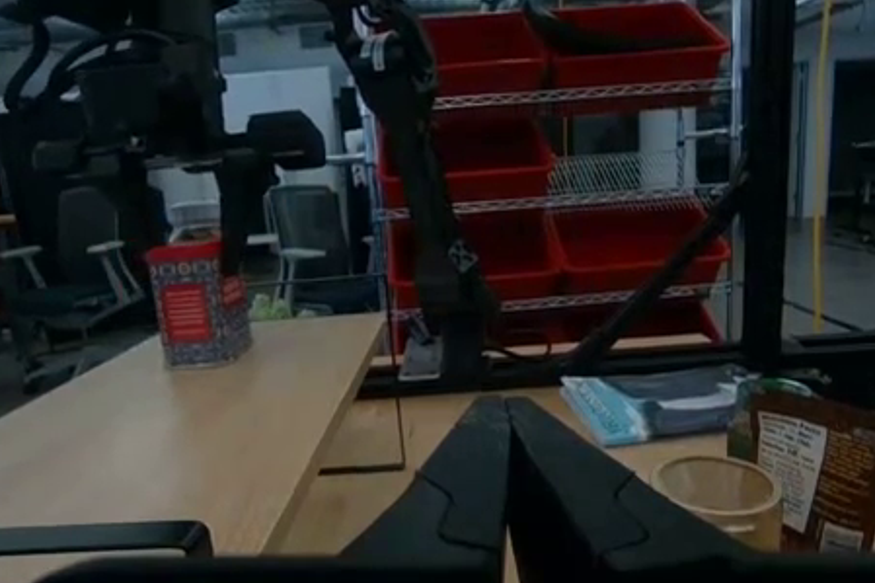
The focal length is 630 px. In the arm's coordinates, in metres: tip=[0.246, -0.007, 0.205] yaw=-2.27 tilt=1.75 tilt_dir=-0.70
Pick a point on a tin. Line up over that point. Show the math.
Tin: pixel (197, 297)
Where the gripper would land: below the image
Gap right in the image: about -0.181 m
Gap up in the image: about 0.301 m
Image right, in the arm's axes = (cos(yaw), sin(yaw)) = (cos(-2.27), sin(-2.27)) = (-0.644, -0.765)
Image up, in the arm's axes = (-sin(yaw), cos(yaw)) = (0.765, -0.644)
Move = gap right * image right + gap up * image up = -0.181 * (-0.644, -0.765) + 0.301 * (0.765, -0.644) = (0.347, -0.055) m
Goal = tip + move = (0.246, -0.007) + (0.347, -0.055) = (0.593, -0.062) m
Length of the move = sqrt(0.347^2 + (-0.055)^2) = 0.351 m
Lined up to begin with (within 0.02 m)? 0.351 >= 0.02, so no
